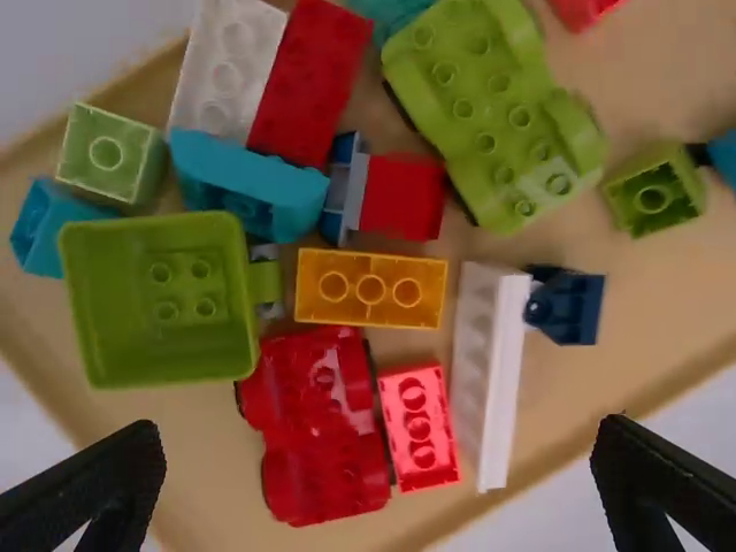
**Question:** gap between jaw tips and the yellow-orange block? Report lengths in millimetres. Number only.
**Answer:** 103

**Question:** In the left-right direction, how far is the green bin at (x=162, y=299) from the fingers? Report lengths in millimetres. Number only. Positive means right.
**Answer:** -87

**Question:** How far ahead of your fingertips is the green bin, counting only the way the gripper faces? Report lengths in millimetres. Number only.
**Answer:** 88

